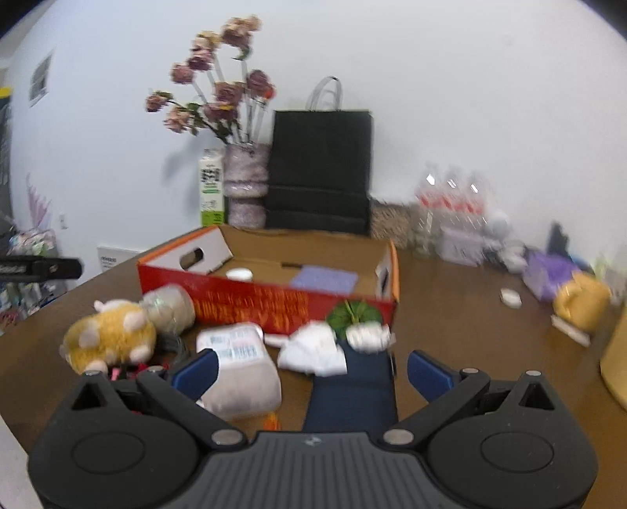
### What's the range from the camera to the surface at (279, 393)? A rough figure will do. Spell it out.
Nine inches

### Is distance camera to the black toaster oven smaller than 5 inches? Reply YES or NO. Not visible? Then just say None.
None

